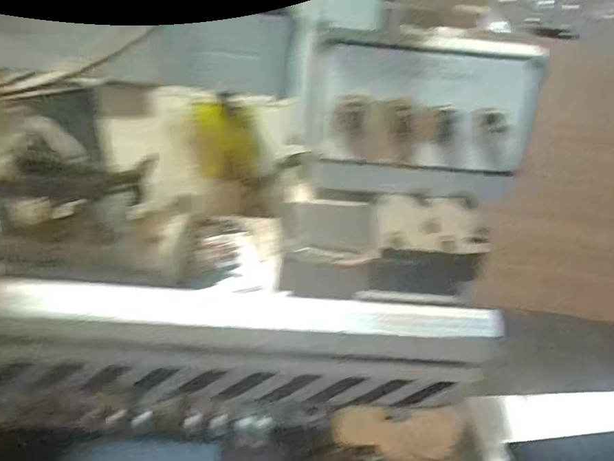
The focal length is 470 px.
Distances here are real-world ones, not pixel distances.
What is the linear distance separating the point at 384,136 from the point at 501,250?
1.425 metres

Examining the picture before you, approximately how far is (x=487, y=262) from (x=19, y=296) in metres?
1.644

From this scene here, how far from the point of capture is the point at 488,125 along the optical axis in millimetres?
465

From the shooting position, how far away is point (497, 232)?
5.717 feet

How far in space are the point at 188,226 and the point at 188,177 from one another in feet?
2.589

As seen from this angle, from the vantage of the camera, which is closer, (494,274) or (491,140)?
(491,140)

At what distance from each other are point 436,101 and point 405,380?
0.964 feet

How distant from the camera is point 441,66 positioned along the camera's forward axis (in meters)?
0.446

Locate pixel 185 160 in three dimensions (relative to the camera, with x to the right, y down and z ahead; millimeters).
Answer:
(-404, -235, 1632)

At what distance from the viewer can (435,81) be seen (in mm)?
454

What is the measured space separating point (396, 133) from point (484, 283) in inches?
58.14

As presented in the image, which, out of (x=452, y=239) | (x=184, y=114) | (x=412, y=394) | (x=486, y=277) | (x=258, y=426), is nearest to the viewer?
(x=452, y=239)

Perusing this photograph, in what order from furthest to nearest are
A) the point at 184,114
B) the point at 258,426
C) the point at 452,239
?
the point at 184,114 → the point at 258,426 → the point at 452,239

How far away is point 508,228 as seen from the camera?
166.0 centimetres

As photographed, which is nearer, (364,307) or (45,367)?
(364,307)

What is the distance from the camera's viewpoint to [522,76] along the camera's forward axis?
446 millimetres

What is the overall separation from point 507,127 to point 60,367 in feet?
1.743

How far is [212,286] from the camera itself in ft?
3.056

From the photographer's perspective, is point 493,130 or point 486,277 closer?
point 493,130

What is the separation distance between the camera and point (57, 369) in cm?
53.1

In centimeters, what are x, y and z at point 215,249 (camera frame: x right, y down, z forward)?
(-19.1, 4.0, 101.7)

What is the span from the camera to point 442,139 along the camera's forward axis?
0.472m

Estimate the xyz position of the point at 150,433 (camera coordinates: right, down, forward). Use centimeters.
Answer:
(-19.9, 25.9, 62.3)
